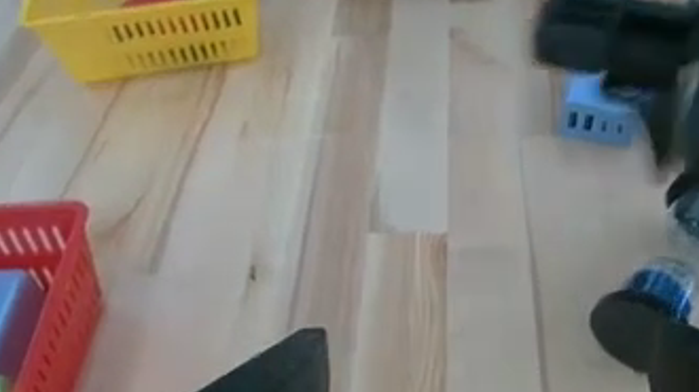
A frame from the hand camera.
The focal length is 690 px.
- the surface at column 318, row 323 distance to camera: 34 centimetres
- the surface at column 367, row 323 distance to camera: 34 centimetres
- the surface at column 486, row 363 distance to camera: 31 centimetres
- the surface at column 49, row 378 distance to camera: 30 centimetres
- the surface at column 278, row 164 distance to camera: 43 centimetres
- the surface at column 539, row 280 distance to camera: 34 centimetres
